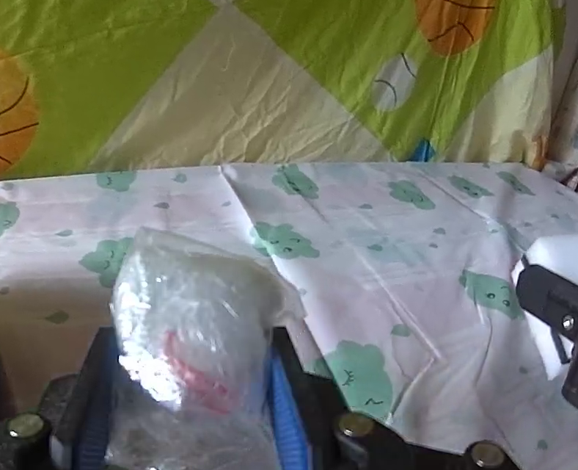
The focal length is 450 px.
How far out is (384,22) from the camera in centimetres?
45.5

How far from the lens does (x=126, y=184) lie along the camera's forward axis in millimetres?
402

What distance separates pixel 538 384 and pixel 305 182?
0.965ft

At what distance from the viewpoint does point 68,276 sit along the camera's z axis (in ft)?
0.89

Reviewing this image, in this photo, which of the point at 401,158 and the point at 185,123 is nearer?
the point at 185,123

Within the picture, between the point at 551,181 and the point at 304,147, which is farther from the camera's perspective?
the point at 551,181

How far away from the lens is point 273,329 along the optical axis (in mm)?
114

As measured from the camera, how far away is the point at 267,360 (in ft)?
0.35

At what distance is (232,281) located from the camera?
11.3cm

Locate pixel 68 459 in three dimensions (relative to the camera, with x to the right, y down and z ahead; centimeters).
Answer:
(-3.7, 4.0, 6.5)

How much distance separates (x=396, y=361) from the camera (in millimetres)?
239

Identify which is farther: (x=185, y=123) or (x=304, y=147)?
(x=304, y=147)

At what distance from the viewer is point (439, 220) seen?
0.41m

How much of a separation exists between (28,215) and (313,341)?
263mm

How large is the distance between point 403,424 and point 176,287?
0.486 ft

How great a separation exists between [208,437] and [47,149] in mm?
371

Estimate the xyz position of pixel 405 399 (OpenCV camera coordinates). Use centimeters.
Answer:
(6.3, 8.3, 21.5)

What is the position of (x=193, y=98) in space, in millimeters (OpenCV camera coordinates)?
(-91, -135, 419)

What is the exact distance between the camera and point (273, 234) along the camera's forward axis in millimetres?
344

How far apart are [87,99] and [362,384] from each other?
0.34m

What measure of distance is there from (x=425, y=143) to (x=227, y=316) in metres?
0.51

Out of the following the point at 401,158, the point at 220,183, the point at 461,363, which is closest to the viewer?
the point at 461,363

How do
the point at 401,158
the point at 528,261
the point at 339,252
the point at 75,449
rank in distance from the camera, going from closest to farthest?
the point at 75,449 → the point at 528,261 → the point at 339,252 → the point at 401,158
